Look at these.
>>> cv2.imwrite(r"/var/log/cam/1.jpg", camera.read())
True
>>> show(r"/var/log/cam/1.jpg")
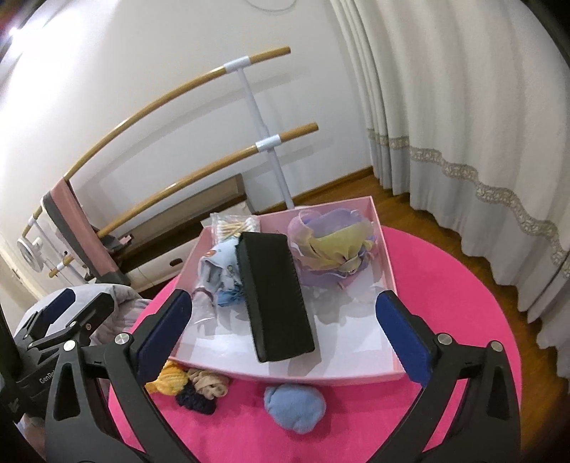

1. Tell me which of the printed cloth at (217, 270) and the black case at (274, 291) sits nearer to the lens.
The black case.
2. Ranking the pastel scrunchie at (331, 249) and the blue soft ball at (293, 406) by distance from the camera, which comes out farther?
The pastel scrunchie.
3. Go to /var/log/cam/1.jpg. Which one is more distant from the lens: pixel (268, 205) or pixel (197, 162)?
Pixel (268, 205).
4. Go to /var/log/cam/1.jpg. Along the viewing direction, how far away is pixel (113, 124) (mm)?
Approx. 1017 millimetres.
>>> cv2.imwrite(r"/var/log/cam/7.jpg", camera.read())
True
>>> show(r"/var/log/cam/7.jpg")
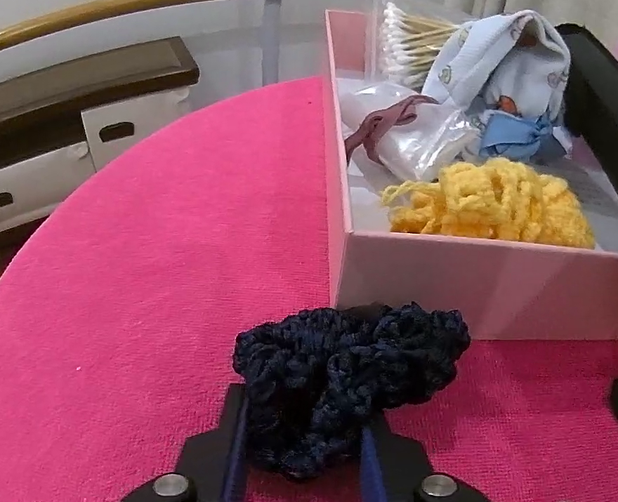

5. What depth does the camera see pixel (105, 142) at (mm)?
Approx. 1071 millimetres.
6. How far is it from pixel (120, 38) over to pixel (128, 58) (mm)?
Approx. 127 millimetres.
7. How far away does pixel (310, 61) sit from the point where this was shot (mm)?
Approx. 1510 millimetres.
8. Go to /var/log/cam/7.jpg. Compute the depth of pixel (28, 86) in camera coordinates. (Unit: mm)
Approx. 974 millimetres.
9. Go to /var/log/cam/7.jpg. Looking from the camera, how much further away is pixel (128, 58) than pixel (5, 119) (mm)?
Approx. 239 millimetres.
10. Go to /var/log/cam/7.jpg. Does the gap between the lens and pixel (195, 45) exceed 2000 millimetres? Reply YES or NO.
NO.
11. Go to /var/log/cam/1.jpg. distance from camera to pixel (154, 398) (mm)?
Approx. 190 millimetres.
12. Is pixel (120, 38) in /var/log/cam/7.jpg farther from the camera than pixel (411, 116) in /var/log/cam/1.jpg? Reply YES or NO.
YES.
